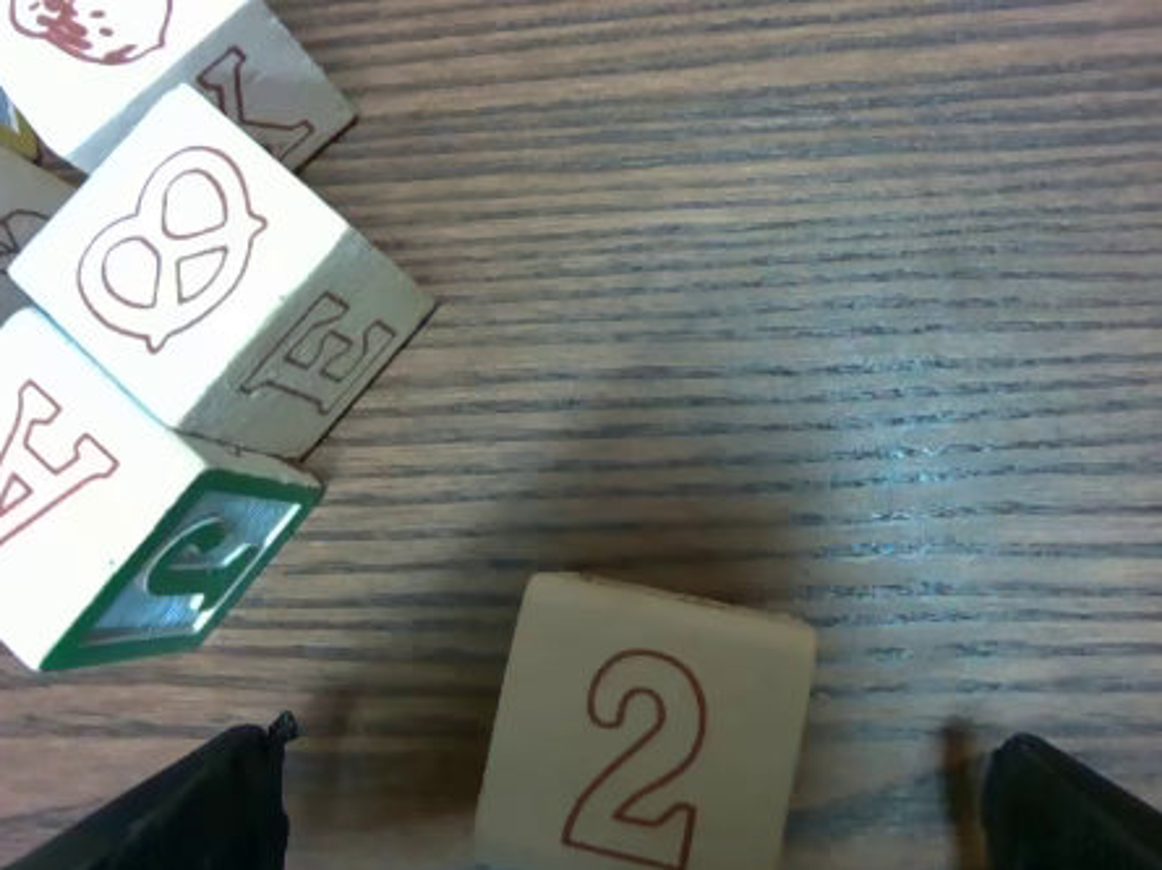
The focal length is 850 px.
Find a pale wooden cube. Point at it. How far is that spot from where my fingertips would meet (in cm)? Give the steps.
Where the fingertips would meet: at (654, 777), depth ≈ 9.5 cm
Pale wooden cube: at (654, 691), depth ≈ 8.4 cm
Forward = object depth - fingertip depth = 8.4 - 9.5 = -1.1 cm
Right of the fingertips ≈ 0.0 cm
Down from the fingertips ≈ -1.3 cm
Total distance = sqrt(forward^2 + right^2 + down^2) = sqrt((-1.1)^2 + 0.0^2 + (-1.3)^2) = 1.7 cm
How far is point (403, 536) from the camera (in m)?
0.120
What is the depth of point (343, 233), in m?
0.094
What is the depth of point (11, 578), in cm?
9.2
